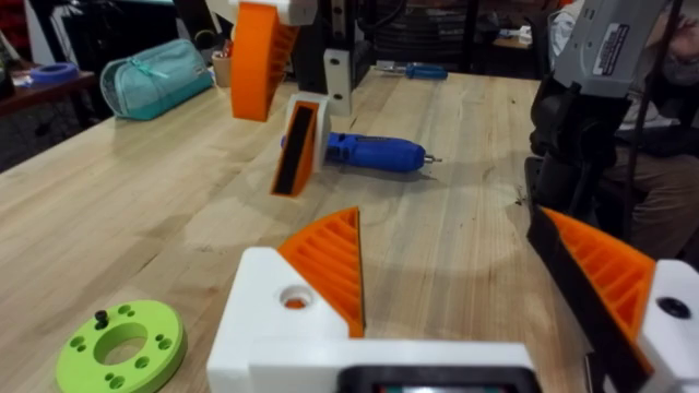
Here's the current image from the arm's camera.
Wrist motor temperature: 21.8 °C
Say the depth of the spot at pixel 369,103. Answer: 77 cm
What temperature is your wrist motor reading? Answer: 21.8 °C
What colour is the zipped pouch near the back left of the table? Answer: Teal
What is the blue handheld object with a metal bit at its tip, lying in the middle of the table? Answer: An electric screwdriver
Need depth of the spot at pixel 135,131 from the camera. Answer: 66 cm
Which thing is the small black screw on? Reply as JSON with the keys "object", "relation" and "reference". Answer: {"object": "small black screw", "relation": "on", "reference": "round green part with holes"}
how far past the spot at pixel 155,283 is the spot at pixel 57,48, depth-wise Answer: 152 cm
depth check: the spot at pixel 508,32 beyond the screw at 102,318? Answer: yes
